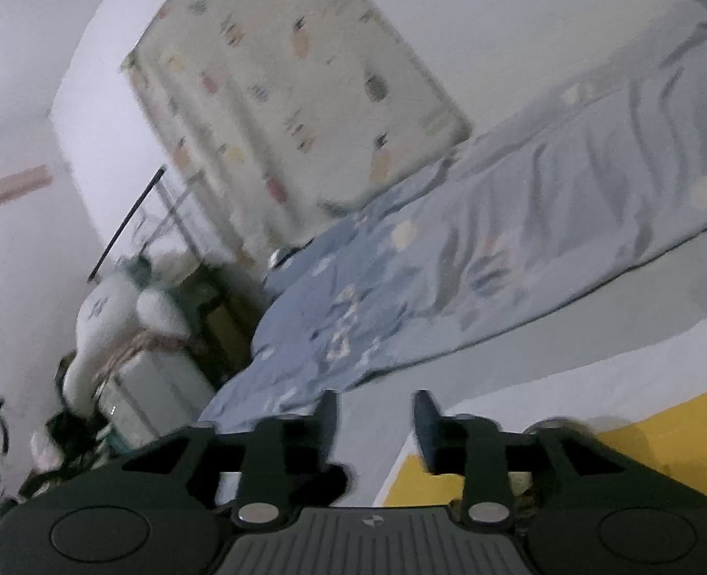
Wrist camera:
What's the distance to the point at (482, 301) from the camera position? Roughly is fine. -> Estimated at 65 cm.
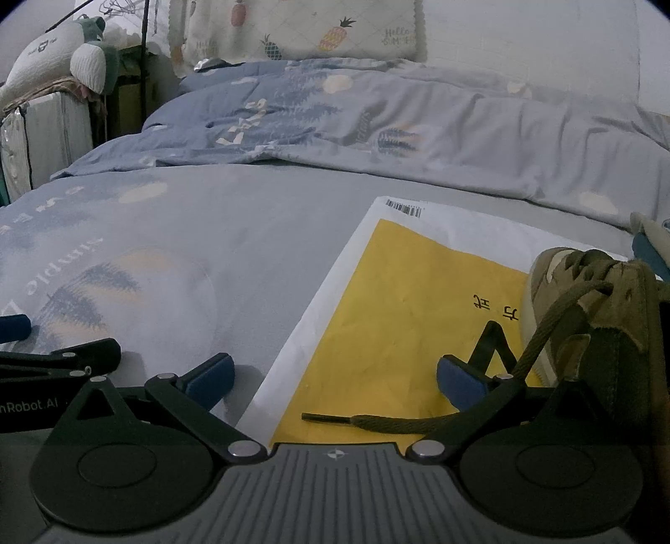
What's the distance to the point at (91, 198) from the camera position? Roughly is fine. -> Estimated at 39 cm.
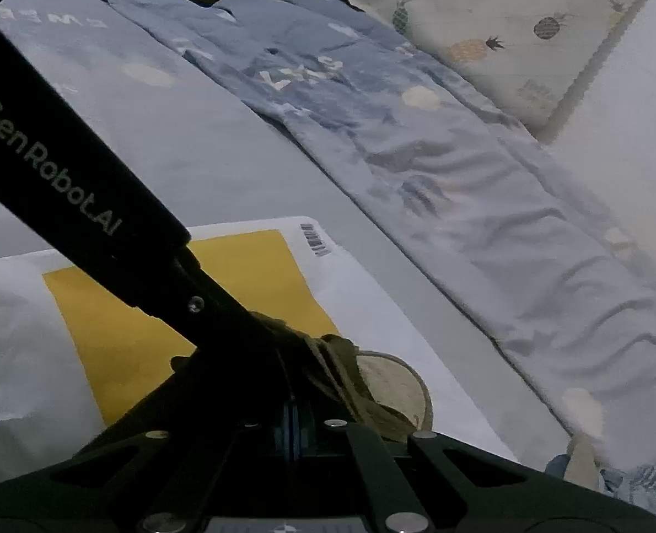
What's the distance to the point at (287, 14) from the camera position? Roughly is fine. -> Estimated at 104 cm.
